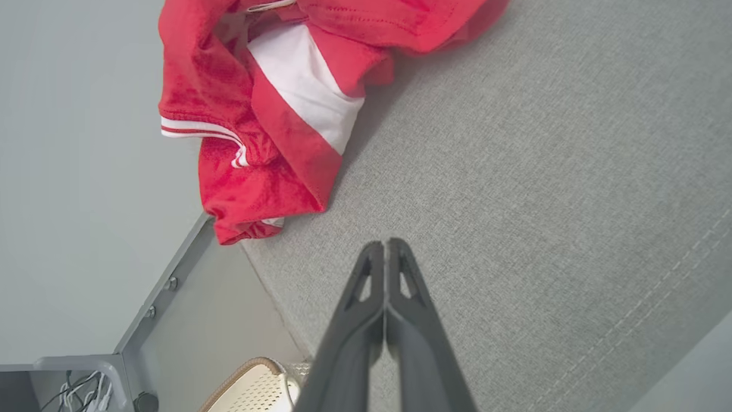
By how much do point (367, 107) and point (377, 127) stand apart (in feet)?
0.059

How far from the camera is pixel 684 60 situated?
0.144m

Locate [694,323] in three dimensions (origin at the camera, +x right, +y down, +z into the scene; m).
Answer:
(0.141, 0.050, 0.148)

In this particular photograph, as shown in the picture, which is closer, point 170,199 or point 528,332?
point 528,332

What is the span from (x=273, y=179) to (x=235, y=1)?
0.101 m

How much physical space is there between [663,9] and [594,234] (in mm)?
101

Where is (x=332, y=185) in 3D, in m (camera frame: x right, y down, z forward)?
(-0.022, -0.013, 0.244)

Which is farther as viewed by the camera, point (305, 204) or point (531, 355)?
point (305, 204)

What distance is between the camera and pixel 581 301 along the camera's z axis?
15.5cm

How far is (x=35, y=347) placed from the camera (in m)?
0.834

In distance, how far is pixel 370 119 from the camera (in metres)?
0.233

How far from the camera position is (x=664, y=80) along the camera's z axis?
14.7 cm

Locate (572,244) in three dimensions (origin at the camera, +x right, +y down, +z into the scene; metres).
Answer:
(0.090, 0.017, 0.157)

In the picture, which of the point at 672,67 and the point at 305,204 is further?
the point at 305,204

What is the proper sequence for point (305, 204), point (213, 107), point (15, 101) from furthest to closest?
point (15, 101) > point (305, 204) > point (213, 107)

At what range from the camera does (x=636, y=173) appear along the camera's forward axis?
0.148 m

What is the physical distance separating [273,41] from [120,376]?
3.497ft

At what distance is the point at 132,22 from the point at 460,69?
0.629 meters

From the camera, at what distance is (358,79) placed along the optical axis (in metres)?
0.208

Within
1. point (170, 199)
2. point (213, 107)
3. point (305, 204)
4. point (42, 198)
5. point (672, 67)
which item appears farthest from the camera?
point (170, 199)

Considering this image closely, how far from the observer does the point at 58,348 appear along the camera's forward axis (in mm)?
874

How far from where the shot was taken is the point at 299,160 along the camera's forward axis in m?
0.229

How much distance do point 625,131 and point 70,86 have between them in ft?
2.493
